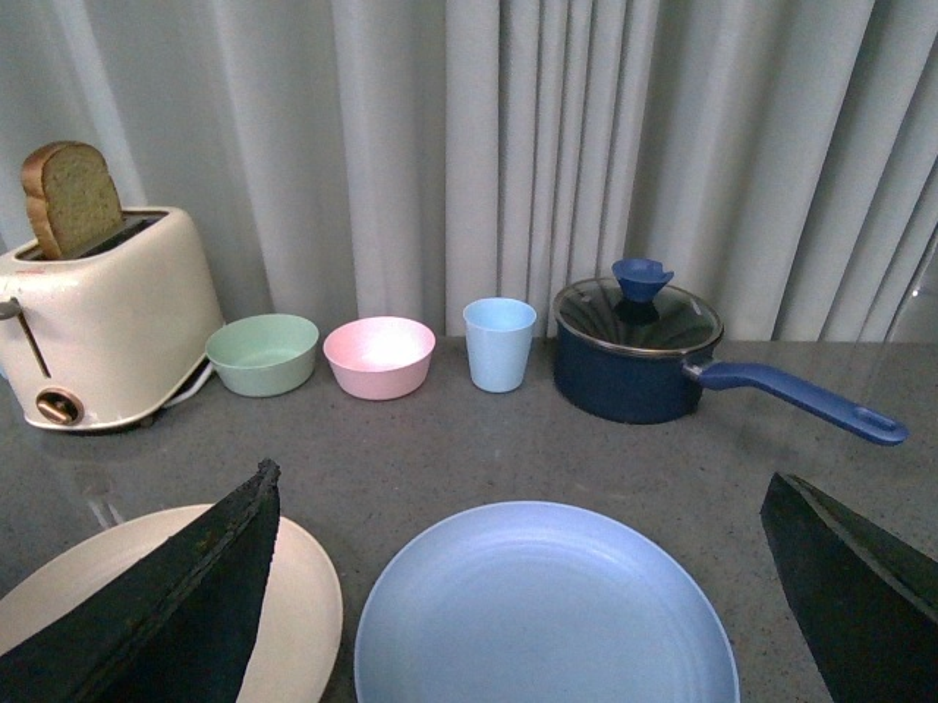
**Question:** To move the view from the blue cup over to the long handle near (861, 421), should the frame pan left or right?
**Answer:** right

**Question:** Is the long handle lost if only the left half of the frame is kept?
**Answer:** yes

